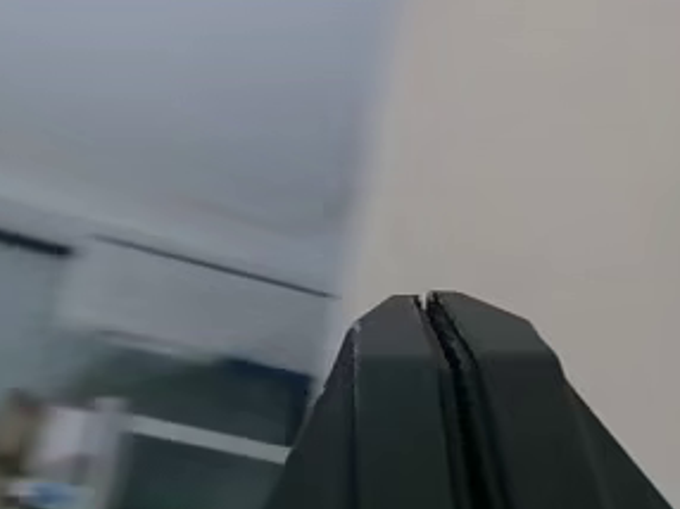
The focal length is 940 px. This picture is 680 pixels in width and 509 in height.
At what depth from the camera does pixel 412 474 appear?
0.068 metres

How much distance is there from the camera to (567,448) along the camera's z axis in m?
0.072

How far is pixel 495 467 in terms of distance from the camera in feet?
0.228

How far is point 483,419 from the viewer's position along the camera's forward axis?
7.3 centimetres

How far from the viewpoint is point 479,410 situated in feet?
0.244

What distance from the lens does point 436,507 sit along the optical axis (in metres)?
0.066

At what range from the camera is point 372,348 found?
0.082m
